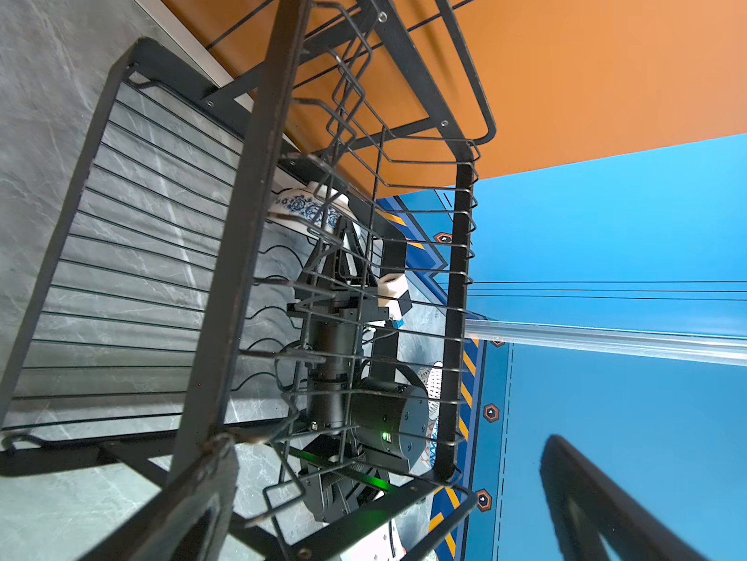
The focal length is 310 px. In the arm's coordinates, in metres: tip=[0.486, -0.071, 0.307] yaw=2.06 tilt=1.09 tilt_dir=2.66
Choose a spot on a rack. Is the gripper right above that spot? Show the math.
Rack: at (174, 353)
Where the gripper would land: (73, 358)
Offset right in the picture ≈ 0.071 m
Offset up in the picture ≈ -0.006 m
Picture right, in the arm's axes = (cos(yaw), sin(yaw)) = (cos(2.06), sin(2.06)) = (-0.470, 0.883)
Picture up, in the arm's axes = (-sin(yaw), cos(yaw)) = (-0.883, -0.470)
Move = offset right × picture right + offset up × picture up = 0.071 × (-0.470, 0.883) + (-0.006) × (-0.883, -0.470) = (-0.028, 0.066) m
Target = tip + move = (0.486, -0.071) + (-0.028, 0.066) = (0.458, -0.005) m
Distance to move = √((-0.028)² + 0.066²) = 0.072 m
Lined up (within 0.02 m)? 0.072 ≥ 0.02, so no
